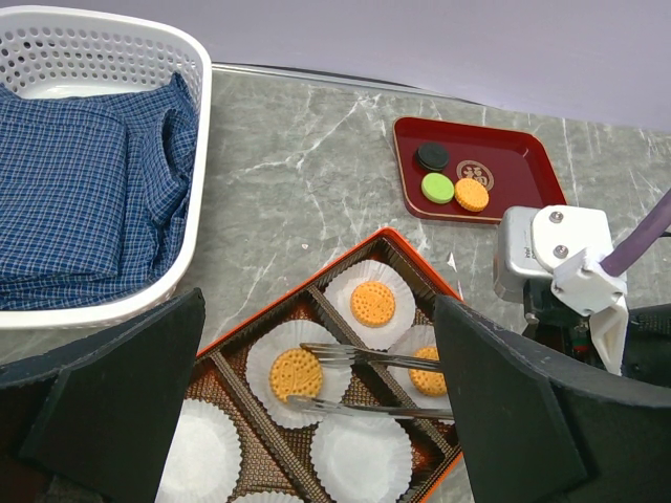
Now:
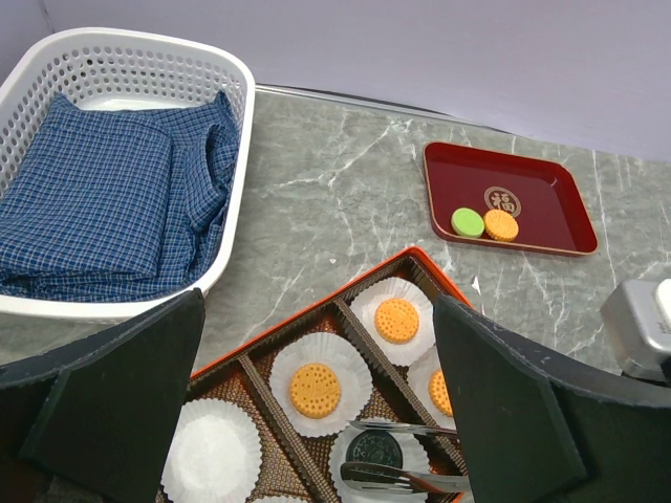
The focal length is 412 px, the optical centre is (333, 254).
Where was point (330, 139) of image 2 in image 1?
[296, 119]
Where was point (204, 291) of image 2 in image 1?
[172, 287]
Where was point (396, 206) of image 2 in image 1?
[368, 186]
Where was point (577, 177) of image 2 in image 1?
[548, 147]
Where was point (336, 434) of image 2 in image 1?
[316, 424]
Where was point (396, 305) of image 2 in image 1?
[372, 288]
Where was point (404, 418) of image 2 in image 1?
[384, 403]
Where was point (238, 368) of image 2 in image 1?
[211, 365]
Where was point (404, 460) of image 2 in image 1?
[386, 444]
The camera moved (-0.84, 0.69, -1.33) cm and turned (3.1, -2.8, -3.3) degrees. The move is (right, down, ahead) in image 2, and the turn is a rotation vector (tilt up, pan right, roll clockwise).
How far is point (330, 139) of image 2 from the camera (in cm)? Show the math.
Same point in image 1: (296, 119)
Lens distortion: small
Without the rotation = (296, 119) rotated by (-3.1, 2.8, 3.3) degrees = (324, 142)
Disparity in x = 324 - 330 = -6 px, too small to triangulate
Estimated depth ~ 57.6 cm
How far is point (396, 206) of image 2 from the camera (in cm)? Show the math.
Same point in image 1: (368, 186)
Lens distortion: small
Without the rotation = (368, 186) rotated by (-3.1, 2.8, 3.3) degrees = (391, 211)
Disparity in x = 391 - 396 = -5 px, too small to triangulate
Estimated depth ~ 53.4 cm
